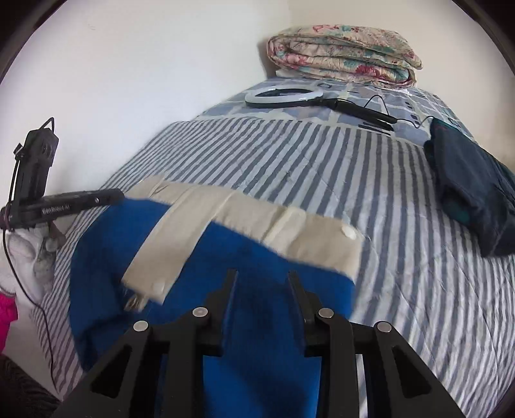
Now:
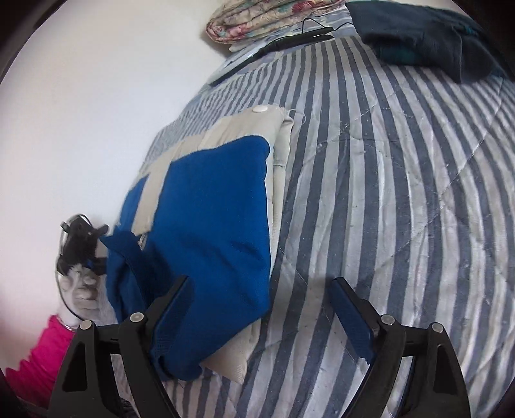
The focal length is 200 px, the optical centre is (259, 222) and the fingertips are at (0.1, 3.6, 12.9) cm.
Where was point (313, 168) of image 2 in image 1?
[365, 317]
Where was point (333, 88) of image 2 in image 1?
[395, 217]
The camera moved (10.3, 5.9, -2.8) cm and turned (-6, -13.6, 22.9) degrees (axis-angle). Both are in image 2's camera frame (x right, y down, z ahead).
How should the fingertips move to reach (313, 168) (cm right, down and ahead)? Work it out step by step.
Same point in image 1: (365, 317)
Lens distortion: too large to triangulate
Depth by eye ≈ 14.8 cm
Right of the camera ≈ 4.2 cm
Down from the camera ≈ -4.2 cm
Offset = (right, down, depth) − fingertips = (4.2, -4.2, 14.8) − (0.1, 3.6, 12.9) = (4.1, -7.8, 1.9) cm
Between the fingers? no
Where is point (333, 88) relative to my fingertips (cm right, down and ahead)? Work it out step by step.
Same point in image 1: (395, 217)
Lens distortion: too large to triangulate
Depth by eye ≈ 18.3 cm
Right of the camera ≈ 8.7 cm
Down from the camera ≈ -15.7 cm
Offset = (right, down, depth) − fingertips = (8.7, -15.7, 18.3) − (0.1, 3.6, 12.9) = (8.6, -19.3, 5.4) cm
Between the fingers? no
